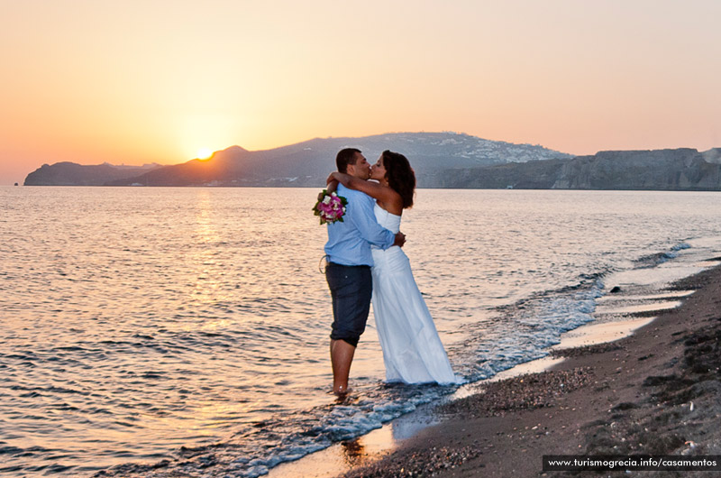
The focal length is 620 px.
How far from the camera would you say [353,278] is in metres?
5.81

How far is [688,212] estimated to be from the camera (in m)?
63.5

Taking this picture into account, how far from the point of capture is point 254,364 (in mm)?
8180

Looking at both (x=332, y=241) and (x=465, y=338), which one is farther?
(x=465, y=338)

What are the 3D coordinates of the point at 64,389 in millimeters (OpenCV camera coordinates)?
(-3397, 1722, 7086)

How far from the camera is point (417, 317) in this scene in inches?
249

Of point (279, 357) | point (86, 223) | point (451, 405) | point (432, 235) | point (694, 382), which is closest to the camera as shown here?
point (694, 382)

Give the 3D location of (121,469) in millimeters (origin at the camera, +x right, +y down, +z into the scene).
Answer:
(-1872, 1802, 4832)

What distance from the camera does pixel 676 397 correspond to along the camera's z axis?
426cm

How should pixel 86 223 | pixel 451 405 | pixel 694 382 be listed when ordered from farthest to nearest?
pixel 86 223
pixel 451 405
pixel 694 382

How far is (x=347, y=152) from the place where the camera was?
571 cm

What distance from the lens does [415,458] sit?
14.2ft

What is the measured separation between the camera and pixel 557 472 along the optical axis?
3377mm

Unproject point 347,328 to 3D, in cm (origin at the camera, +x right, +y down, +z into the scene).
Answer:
(-13, 86, 594)

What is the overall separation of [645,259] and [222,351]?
16.4 metres

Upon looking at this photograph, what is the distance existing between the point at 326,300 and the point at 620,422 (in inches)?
394

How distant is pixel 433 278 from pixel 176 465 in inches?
495

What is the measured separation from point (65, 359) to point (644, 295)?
10.5 metres

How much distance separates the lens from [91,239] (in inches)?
1238

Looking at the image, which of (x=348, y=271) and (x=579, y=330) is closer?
(x=348, y=271)

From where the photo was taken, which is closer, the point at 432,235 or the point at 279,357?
the point at 279,357

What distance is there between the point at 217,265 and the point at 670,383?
1795 centimetres

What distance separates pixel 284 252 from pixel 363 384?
1912 centimetres
